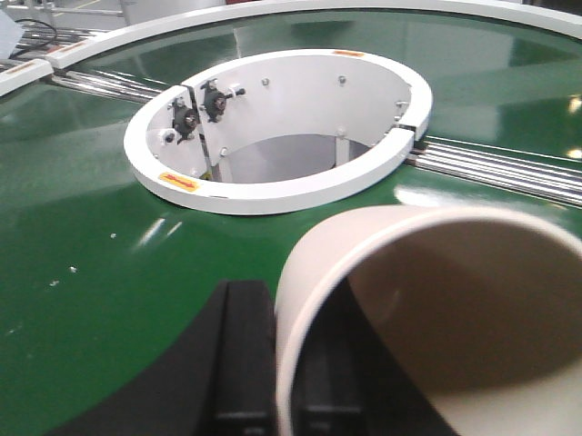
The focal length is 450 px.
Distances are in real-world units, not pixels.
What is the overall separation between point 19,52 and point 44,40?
0.397 ft

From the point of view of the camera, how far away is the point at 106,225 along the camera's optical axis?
0.708m

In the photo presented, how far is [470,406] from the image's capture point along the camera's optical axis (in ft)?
0.424

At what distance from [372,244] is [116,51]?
1480mm

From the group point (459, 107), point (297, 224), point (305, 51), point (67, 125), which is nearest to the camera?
point (297, 224)

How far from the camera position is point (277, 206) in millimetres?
676

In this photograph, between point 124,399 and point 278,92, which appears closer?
point 124,399

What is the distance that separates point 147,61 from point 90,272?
2.794ft

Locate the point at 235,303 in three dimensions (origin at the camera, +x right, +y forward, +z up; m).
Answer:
(-0.011, 0.107, -0.025)

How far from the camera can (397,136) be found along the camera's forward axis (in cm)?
76.6

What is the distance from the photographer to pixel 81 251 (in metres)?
0.664

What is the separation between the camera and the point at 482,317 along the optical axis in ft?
0.462

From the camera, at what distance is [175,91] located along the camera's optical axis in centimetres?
101.5

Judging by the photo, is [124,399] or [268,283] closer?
[124,399]

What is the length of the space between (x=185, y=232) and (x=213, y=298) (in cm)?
58.0

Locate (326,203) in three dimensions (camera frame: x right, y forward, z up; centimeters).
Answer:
(6.8, 69.6, -0.9)

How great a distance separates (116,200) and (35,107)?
52.2 cm

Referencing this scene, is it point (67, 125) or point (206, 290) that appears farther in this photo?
point (67, 125)

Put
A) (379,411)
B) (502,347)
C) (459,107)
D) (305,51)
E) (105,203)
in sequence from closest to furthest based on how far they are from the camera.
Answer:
(379,411), (502,347), (105,203), (459,107), (305,51)

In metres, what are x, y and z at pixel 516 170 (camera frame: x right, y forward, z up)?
(0.376, 0.729, 0.045)

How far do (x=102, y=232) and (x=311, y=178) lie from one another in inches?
13.07

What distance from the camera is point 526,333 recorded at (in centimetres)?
12.3

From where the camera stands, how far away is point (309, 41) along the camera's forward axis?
4.320 ft
